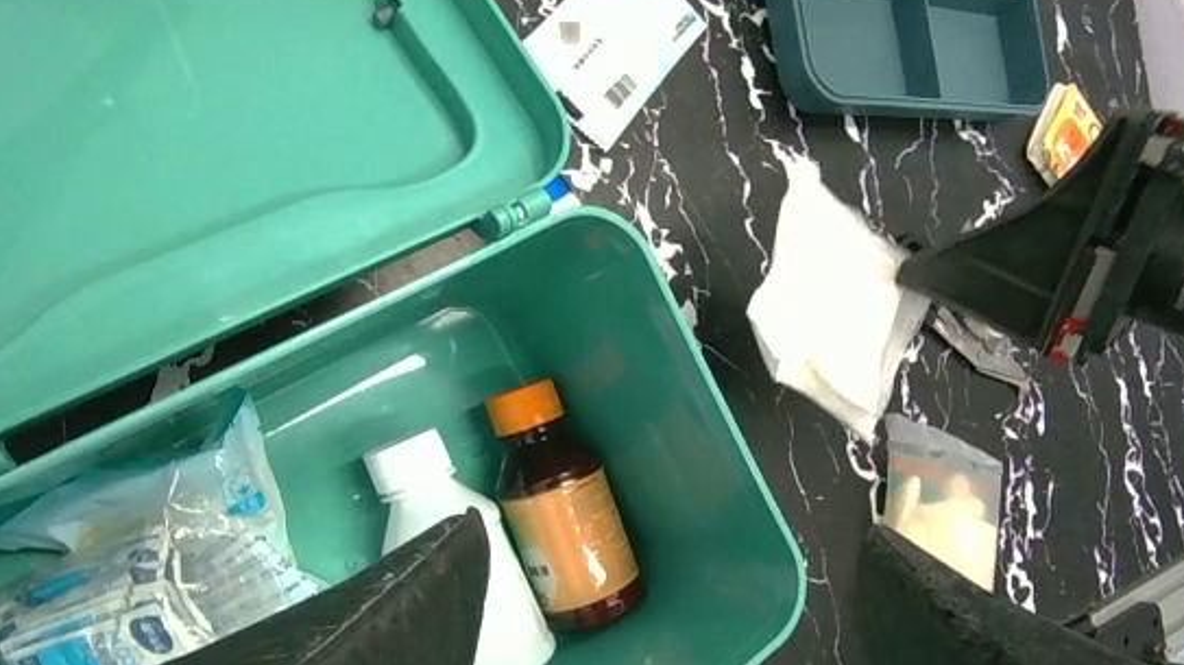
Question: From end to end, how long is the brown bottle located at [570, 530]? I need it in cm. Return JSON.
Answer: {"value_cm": 9.9}

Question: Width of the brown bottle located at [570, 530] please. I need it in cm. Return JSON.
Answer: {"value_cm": 4.2}

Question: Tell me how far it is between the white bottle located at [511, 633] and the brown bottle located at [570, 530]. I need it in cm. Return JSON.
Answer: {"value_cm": 4.4}

